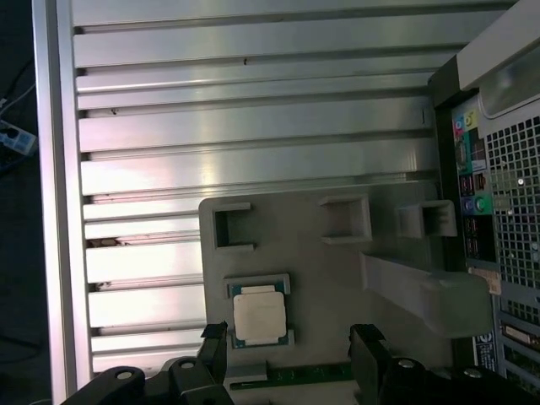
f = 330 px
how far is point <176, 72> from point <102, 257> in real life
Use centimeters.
about 18.2 cm
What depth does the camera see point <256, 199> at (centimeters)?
about 29.9 cm
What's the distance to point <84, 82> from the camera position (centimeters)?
about 30.6 cm
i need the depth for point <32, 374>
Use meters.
about 1.074 m
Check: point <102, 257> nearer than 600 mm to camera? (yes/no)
yes
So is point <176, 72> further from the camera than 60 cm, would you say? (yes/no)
no
